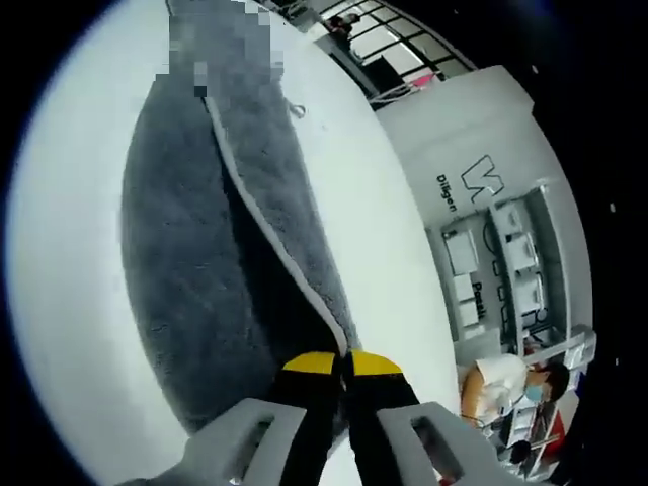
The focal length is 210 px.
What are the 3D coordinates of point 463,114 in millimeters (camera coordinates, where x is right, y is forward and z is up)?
(1535, 1838, 1650)

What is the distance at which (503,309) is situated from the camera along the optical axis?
5.923 ft

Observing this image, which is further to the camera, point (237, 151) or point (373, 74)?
point (373, 74)

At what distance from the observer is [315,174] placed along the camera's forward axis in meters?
0.244

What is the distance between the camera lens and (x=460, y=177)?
2.051 m

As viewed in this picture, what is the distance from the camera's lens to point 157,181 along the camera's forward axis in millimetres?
87

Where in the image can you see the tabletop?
(71, 334)

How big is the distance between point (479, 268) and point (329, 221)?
93.93 inches

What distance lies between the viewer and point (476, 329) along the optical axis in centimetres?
170.1

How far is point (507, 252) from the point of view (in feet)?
4.371

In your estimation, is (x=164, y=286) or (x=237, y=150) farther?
(x=237, y=150)

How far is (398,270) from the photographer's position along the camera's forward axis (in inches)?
14.83

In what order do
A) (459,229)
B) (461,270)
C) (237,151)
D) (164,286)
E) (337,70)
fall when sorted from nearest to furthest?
(164,286) < (237,151) < (337,70) < (461,270) < (459,229)

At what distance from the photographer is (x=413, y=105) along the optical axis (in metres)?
2.118

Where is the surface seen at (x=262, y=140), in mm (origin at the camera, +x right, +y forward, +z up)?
(-67, 171, 104)

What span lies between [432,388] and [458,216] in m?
2.194

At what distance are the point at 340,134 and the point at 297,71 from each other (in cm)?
17.6

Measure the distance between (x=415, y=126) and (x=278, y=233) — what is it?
9.044ft
